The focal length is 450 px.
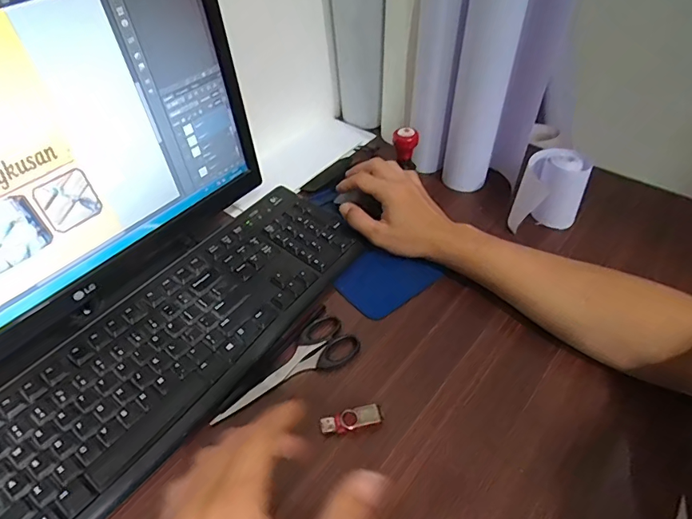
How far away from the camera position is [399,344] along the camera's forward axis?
44.8cm

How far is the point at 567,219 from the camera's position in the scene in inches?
22.25

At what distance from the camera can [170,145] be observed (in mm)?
412

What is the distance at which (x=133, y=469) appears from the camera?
14.25 inches

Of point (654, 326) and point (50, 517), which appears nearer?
point (50, 517)

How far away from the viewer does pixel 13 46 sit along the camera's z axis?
0.965ft

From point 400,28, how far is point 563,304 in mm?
404

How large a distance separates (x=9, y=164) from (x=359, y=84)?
509mm

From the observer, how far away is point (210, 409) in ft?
1.322

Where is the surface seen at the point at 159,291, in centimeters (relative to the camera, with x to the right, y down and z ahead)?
(-19.6, 3.3, 46.9)

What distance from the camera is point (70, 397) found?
1.285 ft

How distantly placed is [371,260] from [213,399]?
0.229 meters

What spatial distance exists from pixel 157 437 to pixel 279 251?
22.8 centimetres

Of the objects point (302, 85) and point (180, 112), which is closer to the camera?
point (180, 112)

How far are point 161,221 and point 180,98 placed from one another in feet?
0.384

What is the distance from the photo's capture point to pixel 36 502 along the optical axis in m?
0.339

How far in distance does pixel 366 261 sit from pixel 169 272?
0.720 ft

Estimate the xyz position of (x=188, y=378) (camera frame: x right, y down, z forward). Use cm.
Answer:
(-14.4, 10.9, 41.1)

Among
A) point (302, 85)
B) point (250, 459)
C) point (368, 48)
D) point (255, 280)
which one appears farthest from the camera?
point (302, 85)

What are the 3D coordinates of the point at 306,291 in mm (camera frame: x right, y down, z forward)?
(-43, 35, 488)

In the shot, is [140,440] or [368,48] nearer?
[140,440]

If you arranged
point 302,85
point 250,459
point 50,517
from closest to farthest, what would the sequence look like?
1. point 250,459
2. point 50,517
3. point 302,85

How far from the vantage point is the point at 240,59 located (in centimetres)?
72.6
